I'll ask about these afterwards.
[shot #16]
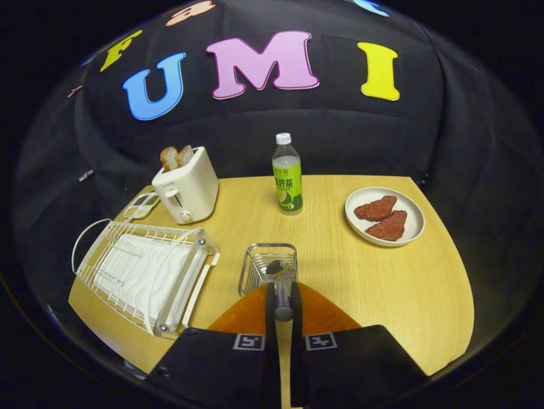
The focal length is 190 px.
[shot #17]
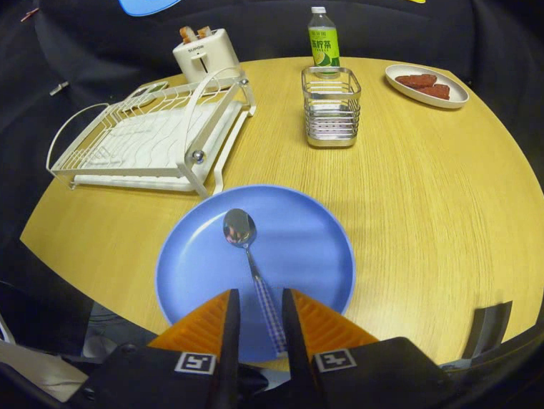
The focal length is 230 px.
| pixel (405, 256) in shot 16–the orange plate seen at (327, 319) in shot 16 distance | 313 millimetres |
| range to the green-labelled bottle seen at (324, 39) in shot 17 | 355 millimetres |
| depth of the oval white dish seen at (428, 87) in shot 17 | 364 millimetres |
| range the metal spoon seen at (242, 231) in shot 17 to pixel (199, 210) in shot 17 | 62 millimetres |
